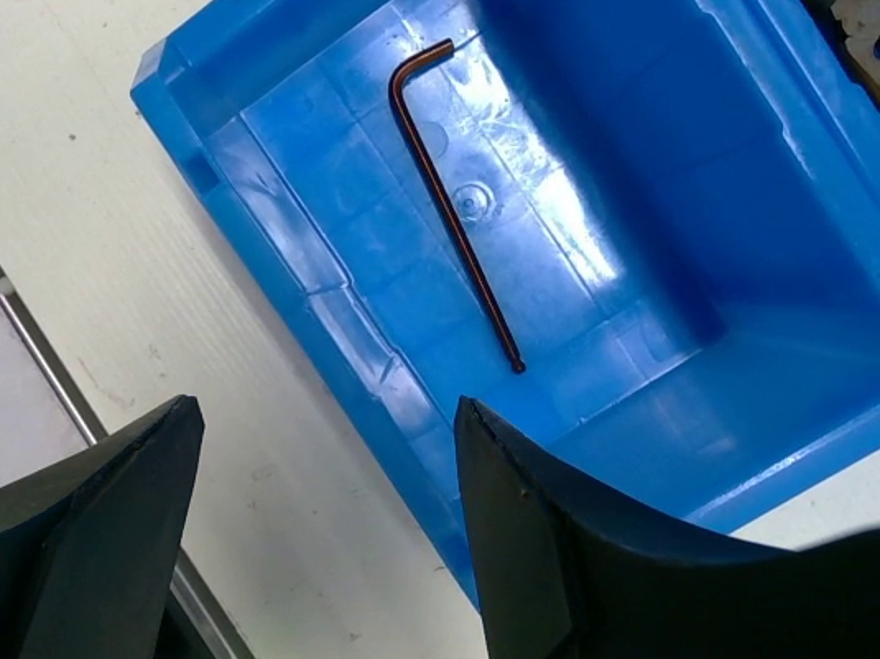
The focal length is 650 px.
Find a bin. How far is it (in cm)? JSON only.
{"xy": [239, 102], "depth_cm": 28.1}
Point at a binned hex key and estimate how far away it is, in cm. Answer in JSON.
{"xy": [453, 211], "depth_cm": 28.2}
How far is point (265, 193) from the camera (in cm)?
27.2
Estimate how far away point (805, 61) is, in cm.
16.6
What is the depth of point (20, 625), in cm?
7.0
